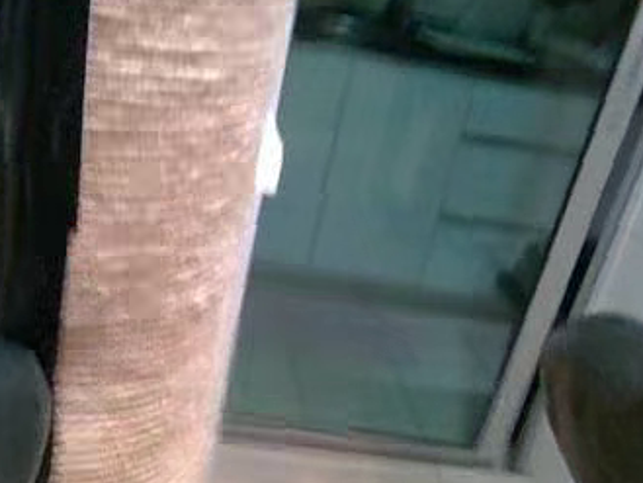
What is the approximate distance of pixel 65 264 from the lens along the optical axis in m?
0.089

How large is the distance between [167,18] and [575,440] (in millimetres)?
65

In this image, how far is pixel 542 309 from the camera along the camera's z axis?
4.520 ft

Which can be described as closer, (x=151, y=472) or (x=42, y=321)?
(x=42, y=321)

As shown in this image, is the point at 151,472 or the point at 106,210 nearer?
the point at 106,210

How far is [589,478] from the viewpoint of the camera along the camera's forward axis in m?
0.090

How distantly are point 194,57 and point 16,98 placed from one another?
2.0cm

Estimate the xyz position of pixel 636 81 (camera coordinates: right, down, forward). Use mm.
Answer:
(460, -233, 1250)

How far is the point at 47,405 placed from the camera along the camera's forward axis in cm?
9.0

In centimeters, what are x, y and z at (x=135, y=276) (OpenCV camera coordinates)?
(-2.2, 0.4, 9.4)

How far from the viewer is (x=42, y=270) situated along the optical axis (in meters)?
0.089

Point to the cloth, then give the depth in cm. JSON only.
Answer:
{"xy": [172, 210], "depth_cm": 9.2}

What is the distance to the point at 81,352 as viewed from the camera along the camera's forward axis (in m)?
0.100

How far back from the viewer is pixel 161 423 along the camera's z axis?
0.357ft

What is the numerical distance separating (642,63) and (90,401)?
4.171 ft

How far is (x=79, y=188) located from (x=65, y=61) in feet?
0.045

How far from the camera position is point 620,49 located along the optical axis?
1.257m
